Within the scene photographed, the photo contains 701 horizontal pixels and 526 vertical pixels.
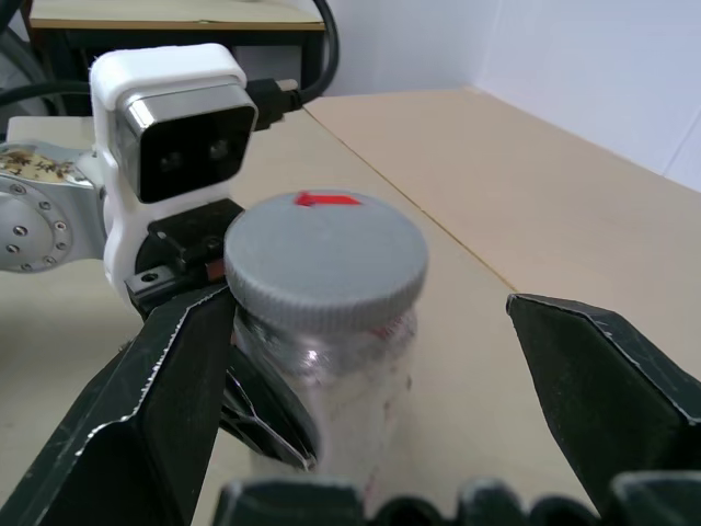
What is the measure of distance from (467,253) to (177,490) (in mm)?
394

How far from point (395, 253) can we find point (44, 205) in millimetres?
186

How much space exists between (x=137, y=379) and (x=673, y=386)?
7.6cm

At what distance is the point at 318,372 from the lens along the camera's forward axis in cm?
10.0

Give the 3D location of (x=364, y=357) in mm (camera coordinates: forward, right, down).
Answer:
(100, 5, 23)

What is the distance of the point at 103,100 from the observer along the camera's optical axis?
0.127 meters

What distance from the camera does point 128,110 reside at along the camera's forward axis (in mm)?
126

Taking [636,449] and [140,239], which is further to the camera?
[140,239]

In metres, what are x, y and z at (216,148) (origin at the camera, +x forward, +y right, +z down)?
(0.146, -0.043, -0.038)

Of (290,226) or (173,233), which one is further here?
(173,233)

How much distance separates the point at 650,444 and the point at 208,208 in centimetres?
15.5

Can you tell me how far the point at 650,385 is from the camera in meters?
0.061

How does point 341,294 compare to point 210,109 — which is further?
point 210,109

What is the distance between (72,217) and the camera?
21.1 centimetres

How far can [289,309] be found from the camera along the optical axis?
0.289 feet

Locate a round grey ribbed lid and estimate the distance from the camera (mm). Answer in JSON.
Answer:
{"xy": [325, 267], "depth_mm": 95}

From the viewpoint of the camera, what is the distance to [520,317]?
0.096 m

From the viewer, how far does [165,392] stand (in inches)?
2.46
